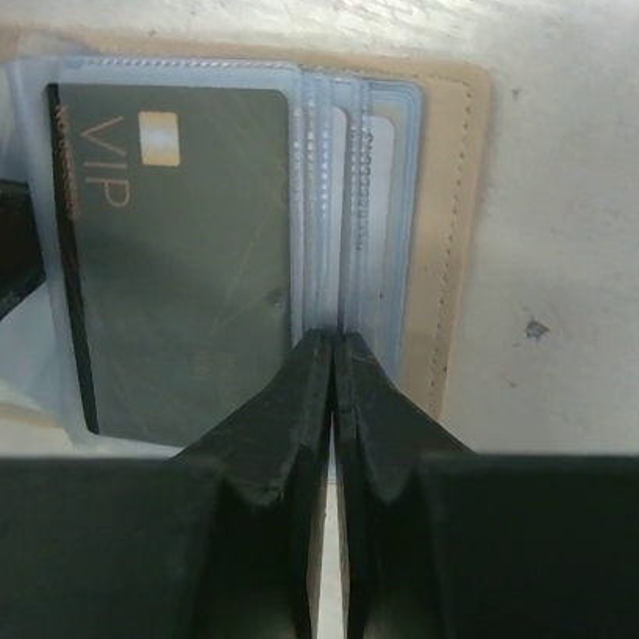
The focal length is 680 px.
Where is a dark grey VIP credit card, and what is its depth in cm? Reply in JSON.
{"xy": [172, 153], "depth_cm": 14.5}
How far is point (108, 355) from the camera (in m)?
0.163
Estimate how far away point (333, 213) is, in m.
0.145
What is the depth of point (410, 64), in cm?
14.2
